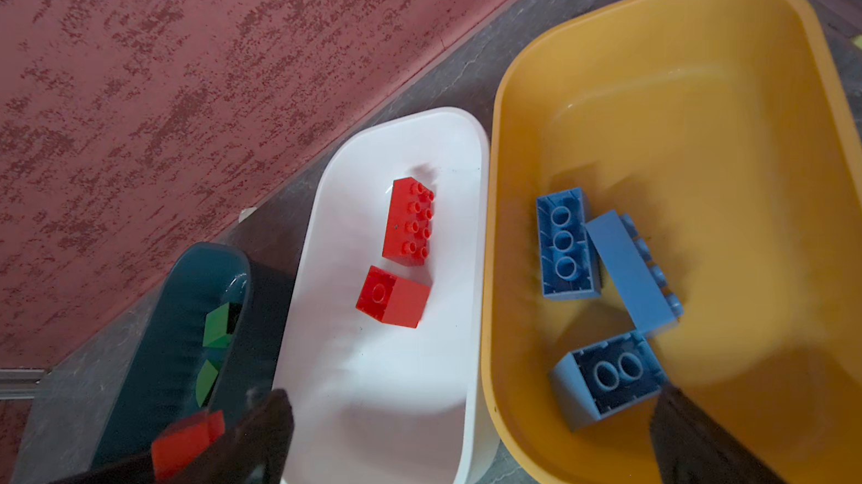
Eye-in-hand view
A person faces the camera. To push the green brick located at (203, 377) toward the blue brick located at (654, 309), which way should they slide it, their right or left?
Answer: Left.
Suppose a camera move to centre the yellow tub located at (676, 105) is too small. Which side of centre will the yellow tub located at (676, 105) still be on, right or left?
Answer: Right.
In the camera's view, should the gripper head left or right to get from the green brick located at (203, 377) to the blue brick located at (654, 309)?
Answer: Right.
